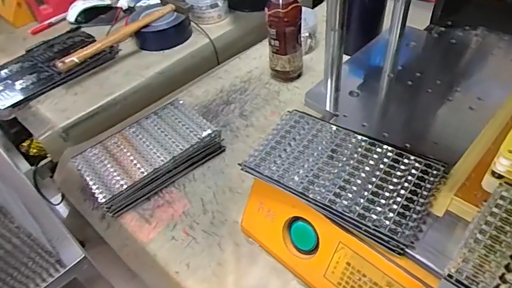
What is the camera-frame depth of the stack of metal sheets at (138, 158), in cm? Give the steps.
Edge pixels: (93, 196), (212, 123)
True span across the view ≈ 21.9 cm
Apparent span = √((212 - 93)² + (196 - 123)²) = 140 px
Focal length ≈ 380 px
Distance = focal length · true span / apparent span = 380 · 21.9 / 140 = 59.4 cm
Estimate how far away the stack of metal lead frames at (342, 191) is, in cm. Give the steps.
Edge pixels: (272, 130), (429, 214)
True span across the view ≈ 20.5 cm
Apparent span = √((429 - 272)² + (214 - 130)²) = 178 px
Distance = focal length · true span / apparent span = 380 · 20.5 / 178 = 43.8 cm
